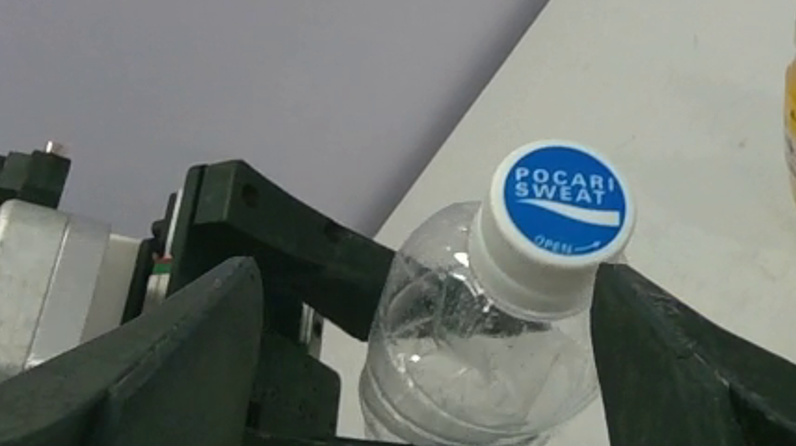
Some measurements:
width of the bluish label @ column 564, row 192	0.9 inches
the shorter bluish bottle @ column 477, row 380 or the bluish label @ column 564, row 192 nearer camera	The bluish label
measured distance the bluish label @ column 564, row 192 to the shorter bluish bottle @ column 477, row 380	2.7 inches
